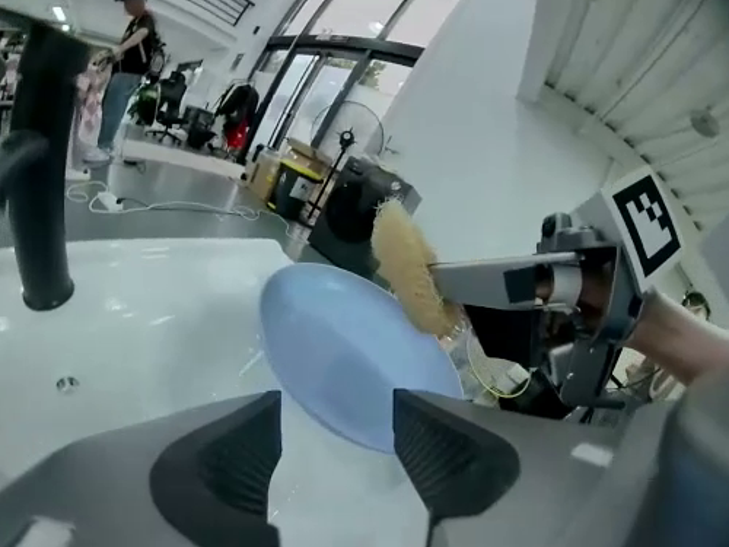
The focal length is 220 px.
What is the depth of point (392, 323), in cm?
30.1
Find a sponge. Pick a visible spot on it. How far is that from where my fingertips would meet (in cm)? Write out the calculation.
Where the fingertips would meet: at (349, 388), depth ≈ 11.0 cm
Sponge: at (406, 258), depth ≈ 14.0 cm
Forward = object depth - fingertip depth = 14.0 - 11.0 = 3.0 cm
Right of the fingertips ≈ 3.9 cm
Down from the fingertips ≈ -7.2 cm
Distance = √(forward² + right² + down²) = √(3.0² + 3.9² + (-7.2)²) = 8.7 cm
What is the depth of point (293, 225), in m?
2.137
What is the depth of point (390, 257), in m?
0.148
